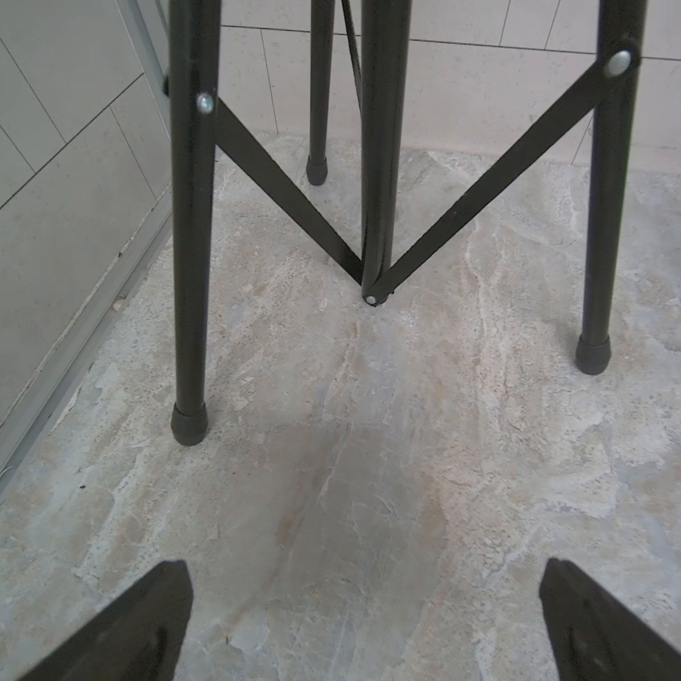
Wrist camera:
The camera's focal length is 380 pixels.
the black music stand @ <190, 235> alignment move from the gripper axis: 7 cm to the left, 6 cm up
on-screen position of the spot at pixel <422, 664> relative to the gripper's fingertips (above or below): below
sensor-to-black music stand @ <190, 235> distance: 14 cm
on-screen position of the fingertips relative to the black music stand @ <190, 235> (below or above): below
